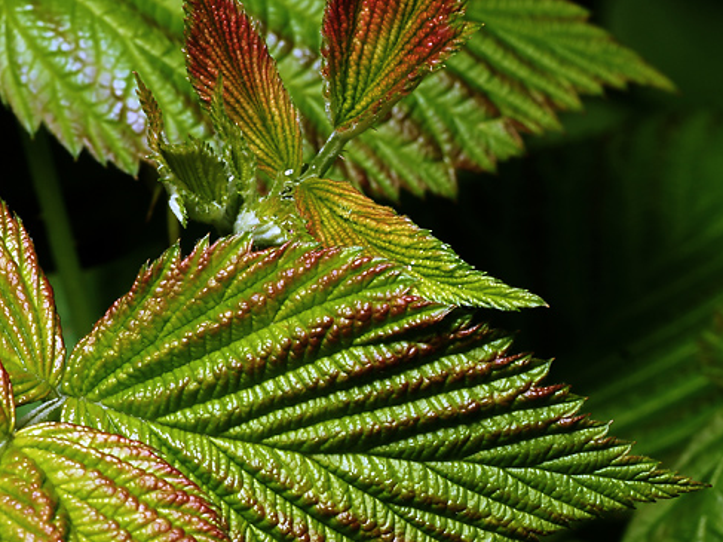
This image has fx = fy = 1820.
**Question:** Report the depth value at the green stem at <60, 236>. I need it in meters. Number only.
**Answer:** 0.167

**Question:** Report the depth value at the surface at <634, 360>. I need it in meters. Number only.
**Answer:** 0.207

**Question:** Report the depth value at the surface at <233, 198>. I need it in meters. Number only.
**Answer:** 0.143

